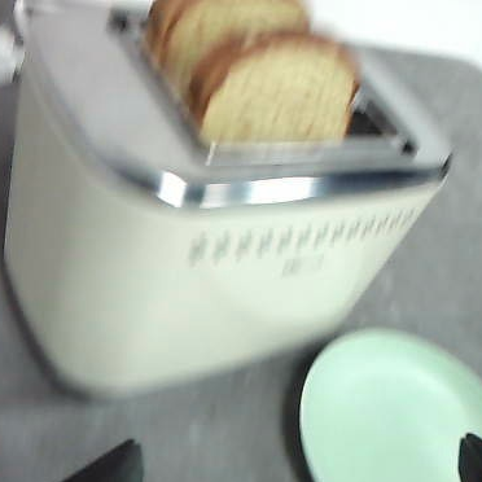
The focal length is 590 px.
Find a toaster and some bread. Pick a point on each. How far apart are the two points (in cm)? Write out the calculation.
Toaster: pixel (170, 258), depth: about 28.8 cm
Bread: pixel (276, 87), depth: about 31.0 cm
Difference across the image: about 10.5 cm
Depth difference = 31.0 - 28.8 = 2.2 cm
Total distance = sqrt(difference across the image^2 + depth difference^2) = sqrt(10.5^2 + 2.2^2) = 10.7 cm
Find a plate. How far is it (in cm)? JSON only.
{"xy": [391, 402], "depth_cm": 49.3}
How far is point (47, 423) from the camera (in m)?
0.363
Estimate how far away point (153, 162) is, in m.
0.266
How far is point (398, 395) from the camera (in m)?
0.502
